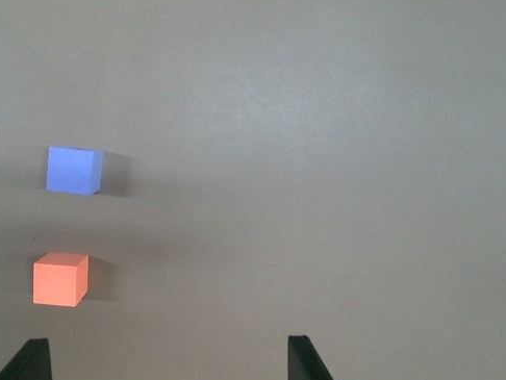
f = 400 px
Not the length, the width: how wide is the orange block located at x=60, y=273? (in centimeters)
7.6
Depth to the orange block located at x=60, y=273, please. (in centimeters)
57.0
